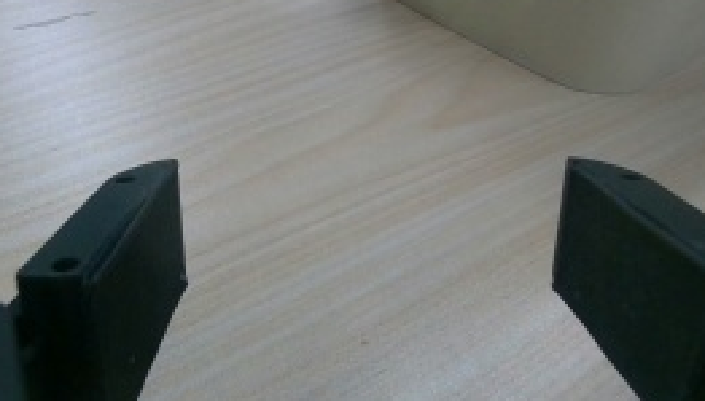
**Question:** Work out how far the spot at x=243, y=30 is from the camera's viewpoint. Measure in mm.
**Answer:** approx. 251 mm

**Question:** Quick one: the spot at x=348, y=305 or the spot at x=270, y=28, which is farther out from the camera?
**Answer:** the spot at x=270, y=28

**Question:** From the camera, how far is the spot at x=165, y=114 (mm)?
**Answer:** approx. 205 mm

**Question:** Depth estimate for the spot at x=87, y=152, please. Measure in mm.
**Answer:** approx. 189 mm

**Question:** Is the distance from the camera to the spot at x=520, y=160 greater than the distance to the spot at x=628, y=273? (yes/no)
**Answer:** yes

